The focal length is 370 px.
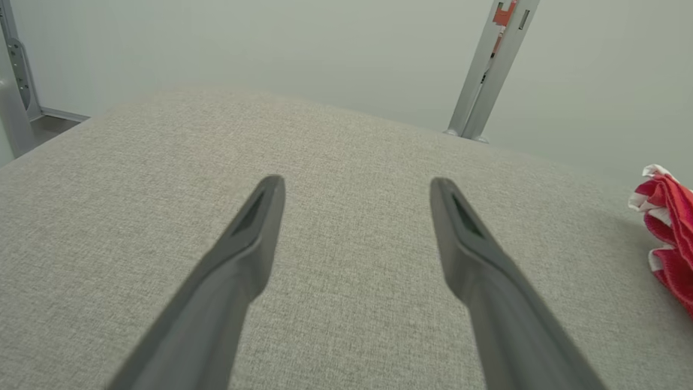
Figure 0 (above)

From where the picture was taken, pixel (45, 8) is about 72.0 cm away.
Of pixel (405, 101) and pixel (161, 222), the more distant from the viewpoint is pixel (405, 101).
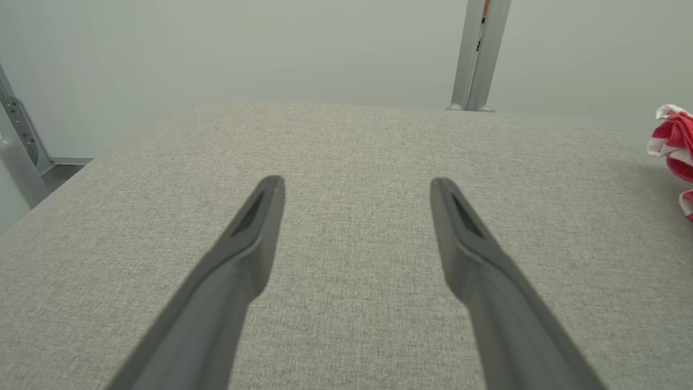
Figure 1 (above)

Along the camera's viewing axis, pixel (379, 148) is 34.7 cm out.
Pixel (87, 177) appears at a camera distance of 34.2 cm.
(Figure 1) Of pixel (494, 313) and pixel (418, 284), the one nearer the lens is pixel (494, 313).
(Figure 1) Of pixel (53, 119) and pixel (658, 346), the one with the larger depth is pixel (53, 119).
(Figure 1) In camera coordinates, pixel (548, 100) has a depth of 73.3 cm.
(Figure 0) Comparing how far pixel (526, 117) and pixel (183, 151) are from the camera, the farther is pixel (526, 117).
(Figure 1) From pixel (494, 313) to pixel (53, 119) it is 106.0 cm.
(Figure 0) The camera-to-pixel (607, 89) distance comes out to 68.2 cm.
